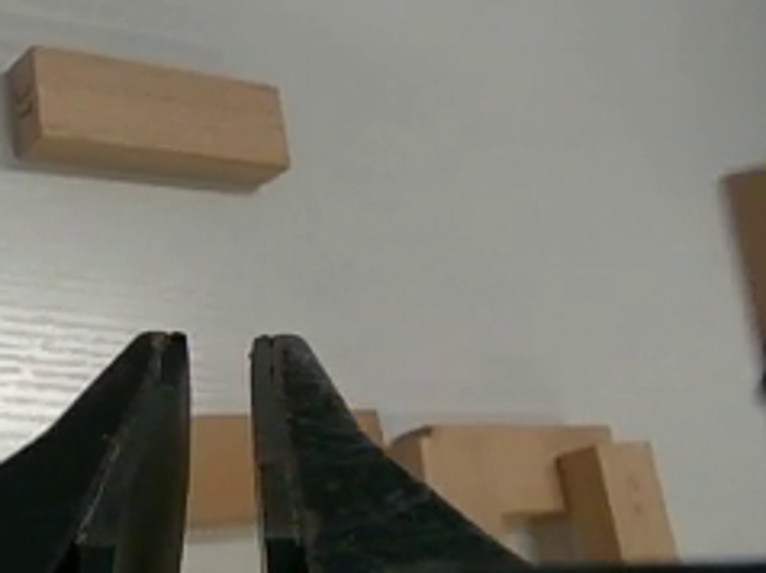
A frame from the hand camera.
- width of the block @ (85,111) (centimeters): 2.9
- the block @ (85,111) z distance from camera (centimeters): 30.9
